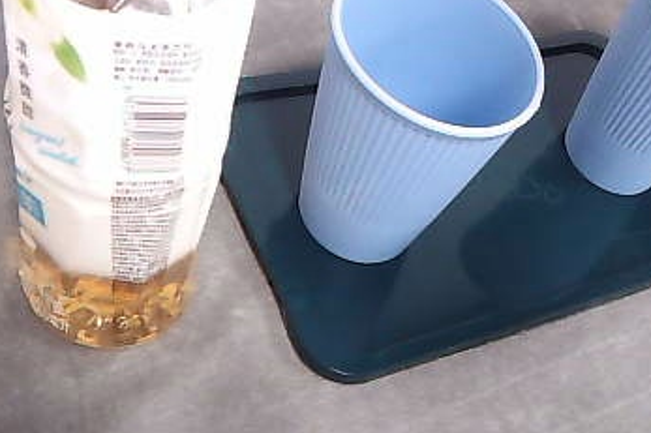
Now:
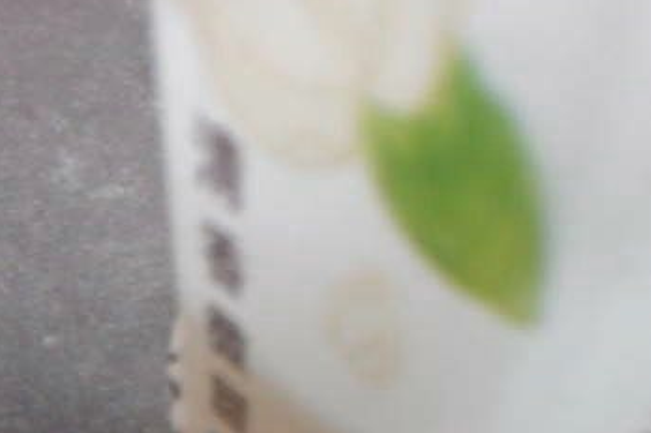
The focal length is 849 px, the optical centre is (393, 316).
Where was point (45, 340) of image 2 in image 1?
out of view
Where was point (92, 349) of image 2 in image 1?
out of view
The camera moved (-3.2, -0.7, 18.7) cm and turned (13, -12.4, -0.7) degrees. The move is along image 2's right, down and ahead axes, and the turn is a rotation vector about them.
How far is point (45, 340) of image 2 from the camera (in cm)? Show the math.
In image 1: out of view, so can't triangulate
Depth ≈ 20.8 cm
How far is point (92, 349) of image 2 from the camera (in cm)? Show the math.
In image 1: out of view, so can't triangulate
Depth ≈ 20.7 cm
